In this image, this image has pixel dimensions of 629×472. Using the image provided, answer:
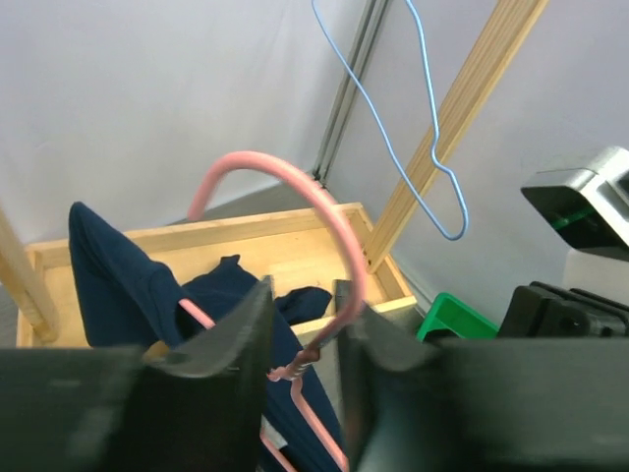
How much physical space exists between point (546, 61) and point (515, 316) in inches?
18.82

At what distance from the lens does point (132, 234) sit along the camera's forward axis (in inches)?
23.91

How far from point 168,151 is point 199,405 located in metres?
0.610

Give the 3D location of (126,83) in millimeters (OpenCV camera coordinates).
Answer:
(-236, -193, 477)

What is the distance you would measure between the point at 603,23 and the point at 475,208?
0.298 meters

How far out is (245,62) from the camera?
1.864 ft

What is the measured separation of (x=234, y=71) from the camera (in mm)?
568

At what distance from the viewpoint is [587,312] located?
13.4 centimetres

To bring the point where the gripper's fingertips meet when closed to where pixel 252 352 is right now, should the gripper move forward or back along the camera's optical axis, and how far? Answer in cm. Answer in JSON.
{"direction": "back", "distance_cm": 6.3}

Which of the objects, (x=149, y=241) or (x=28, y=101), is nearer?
(x=28, y=101)

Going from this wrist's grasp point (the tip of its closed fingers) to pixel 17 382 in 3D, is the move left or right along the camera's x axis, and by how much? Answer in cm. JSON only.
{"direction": "left", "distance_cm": 2.1}

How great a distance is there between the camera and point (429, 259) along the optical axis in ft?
2.533

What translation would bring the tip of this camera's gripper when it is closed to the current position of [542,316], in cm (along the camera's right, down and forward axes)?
(9.3, 1.3, 0.1)

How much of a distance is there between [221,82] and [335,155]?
355mm

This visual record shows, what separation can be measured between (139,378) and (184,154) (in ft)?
2.083

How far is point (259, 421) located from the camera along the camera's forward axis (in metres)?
0.099

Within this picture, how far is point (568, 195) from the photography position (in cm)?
14.7

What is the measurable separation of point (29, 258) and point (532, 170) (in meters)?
0.733

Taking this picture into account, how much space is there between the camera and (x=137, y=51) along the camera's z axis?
1.503ft

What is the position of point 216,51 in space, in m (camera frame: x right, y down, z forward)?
(-0.136, -0.256, 0.527)

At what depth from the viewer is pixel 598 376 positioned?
33 millimetres

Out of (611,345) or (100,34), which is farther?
(100,34)

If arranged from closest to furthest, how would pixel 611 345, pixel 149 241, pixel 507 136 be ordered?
pixel 611 345
pixel 507 136
pixel 149 241

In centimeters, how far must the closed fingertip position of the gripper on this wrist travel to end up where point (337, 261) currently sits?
58.4

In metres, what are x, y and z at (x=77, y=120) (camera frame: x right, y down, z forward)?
(-0.294, -0.145, 0.471)

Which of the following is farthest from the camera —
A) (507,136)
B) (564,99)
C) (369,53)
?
(369,53)

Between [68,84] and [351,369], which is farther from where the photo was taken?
[68,84]
